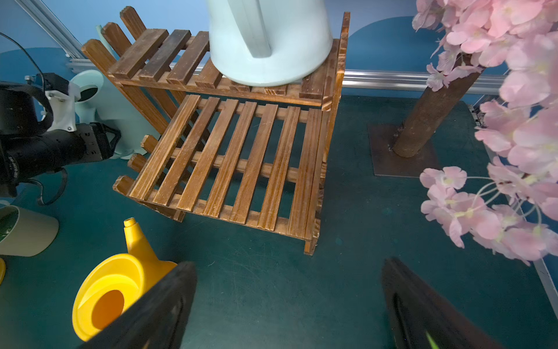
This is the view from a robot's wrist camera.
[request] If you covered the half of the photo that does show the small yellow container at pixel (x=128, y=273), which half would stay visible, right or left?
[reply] Right.
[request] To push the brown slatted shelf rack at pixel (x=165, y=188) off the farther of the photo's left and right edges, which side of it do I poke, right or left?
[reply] Left.
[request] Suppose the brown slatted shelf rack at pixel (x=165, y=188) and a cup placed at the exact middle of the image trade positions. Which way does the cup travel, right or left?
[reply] Left.
